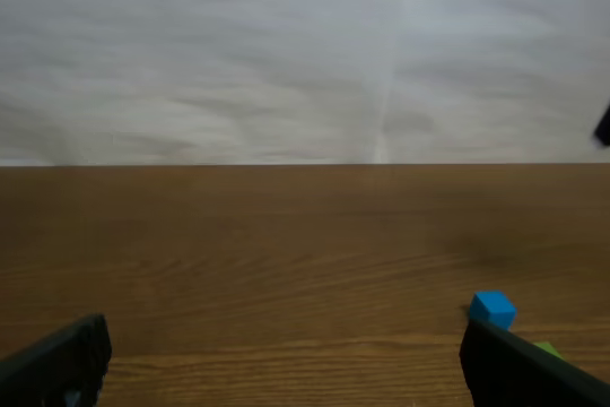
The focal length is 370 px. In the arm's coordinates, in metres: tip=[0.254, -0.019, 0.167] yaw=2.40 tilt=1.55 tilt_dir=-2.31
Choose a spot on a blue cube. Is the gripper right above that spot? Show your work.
Blue cube: at (494, 308)
Going straight down, the gripper lands: below the image
Offset right in the image ~ 0.187 m
Offset up in the image ~ 0.188 m
Image right, in the arm's axes = (cos(yaw), sin(yaw)) = (cos(2.40), sin(2.40)) = (-0.737, 0.675)
Image up, in the arm's axes = (-sin(yaw), cos(yaw)) = (-0.675, -0.737)
Move = offset right * image right + offset up * image up = 0.187 * (-0.737, 0.675) + 0.188 * (-0.675, -0.737) = (-0.265, -0.012) m
Target = tip + move = (0.254, -0.019) + (-0.265, -0.012) = (-0.011, -0.031) m
Distance to move = sqrt((-0.265)**2 + (-0.012)**2) = 0.265 m
Lined up (within 0.02 m)? 0.265 >= 0.02, so no
